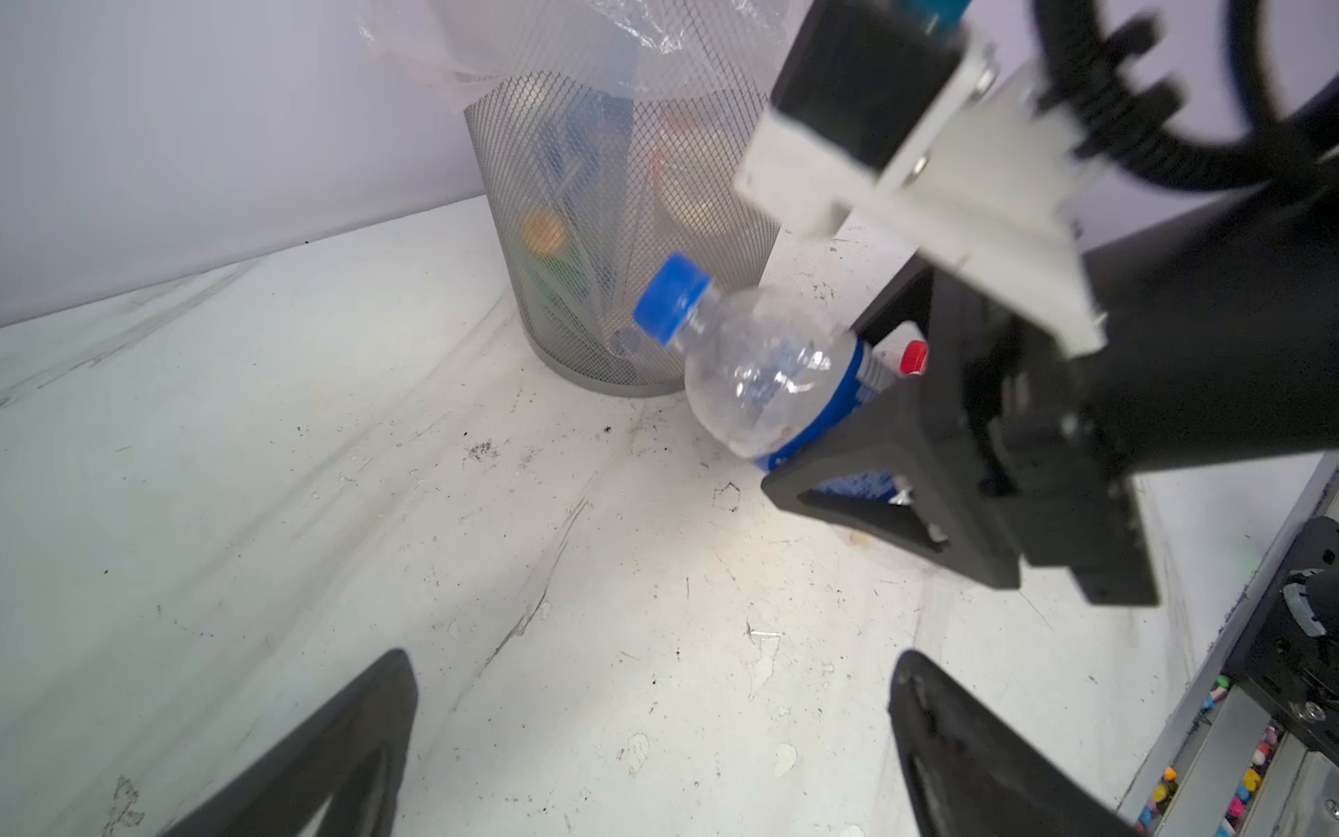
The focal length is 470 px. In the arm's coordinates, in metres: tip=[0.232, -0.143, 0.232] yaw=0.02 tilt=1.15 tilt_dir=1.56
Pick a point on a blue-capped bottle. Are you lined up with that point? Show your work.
Blue-capped bottle: pixel (778, 376)
Where the gripper would land if it went straight down: (624, 772)
Offset right in the picture ≈ 0.045 m
Offset up in the picture ≈ 0.091 m
Picture right, in the arm's axes = (cos(yaw), sin(yaw)) = (cos(0.02), sin(0.02)) = (1.000, 0.020)
Picture up, in the arm's axes = (-sin(yaw), cos(yaw)) = (-0.020, 1.000)
Move = offset right * picture right + offset up * picture up = 0.045 * (1.000, 0.020) + 0.091 * (-0.020, 1.000) = (0.043, 0.092) m
New position = tip + move = (0.232, -0.143) + (0.043, 0.092) = (0.275, -0.051) m
Distance to move = sqrt(0.043^2 + 0.092^2) = 0.102 m
Lined up (within 0.02 m)? 0.102 >= 0.02, so no
